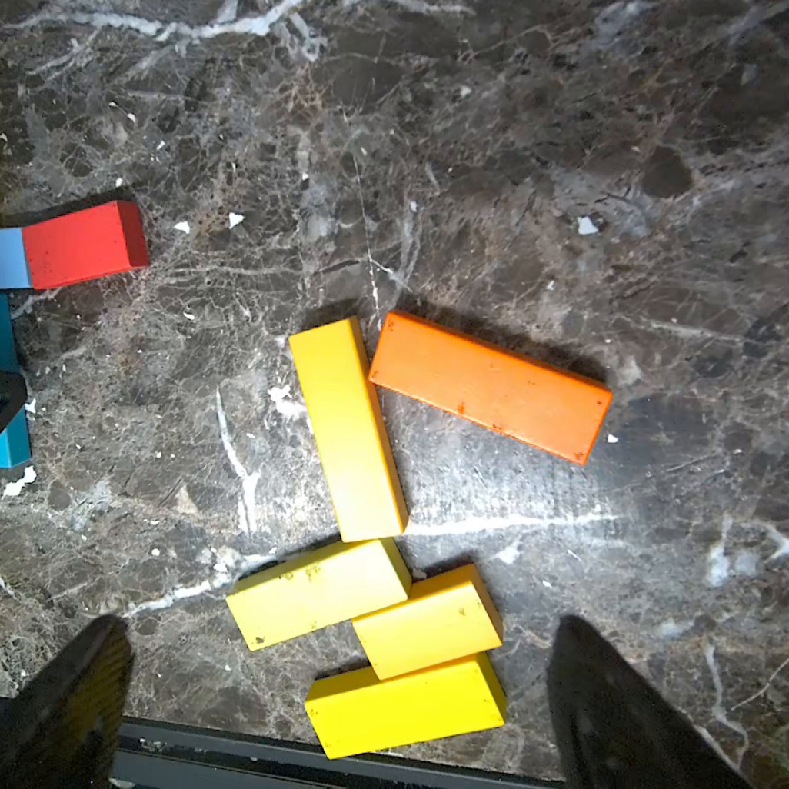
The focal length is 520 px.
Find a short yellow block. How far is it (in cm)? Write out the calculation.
Position in the image: (369, 714)
Opposite edges: (310, 720), (499, 686)
Apparent size = √((499 - 310)² + (720 - 686)²) = 192 px
Real size ≈ 9.1 cm
Depth = focal length × real size / apparent size = 520 × 9.1 / 192 = 24.6 cm
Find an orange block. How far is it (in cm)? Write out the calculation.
Position in the image: (518, 396)
Opposite edges: (379, 341), (600, 428)
Apparent size = √((600 - 379)² + (428 - 341)²) = 238 px
Real size ≈ 8.8 cm
Depth = focal length × real size / apparent size = 520 × 8.8 / 238 = 19.2 cm
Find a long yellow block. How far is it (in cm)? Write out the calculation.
Position in the image: (328, 351)
Opposite edges: (322, 327), (377, 537)
Apparent size = √((377 - 322)² + (537 - 327)²) = 217 px
Real size ≈ 8.8 cm
Depth = focal length × real size / apparent size = 520 × 8.8 / 217 = 21.1 cm
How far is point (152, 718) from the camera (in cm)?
29.7
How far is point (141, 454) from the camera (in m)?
0.272
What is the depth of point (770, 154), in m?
0.175
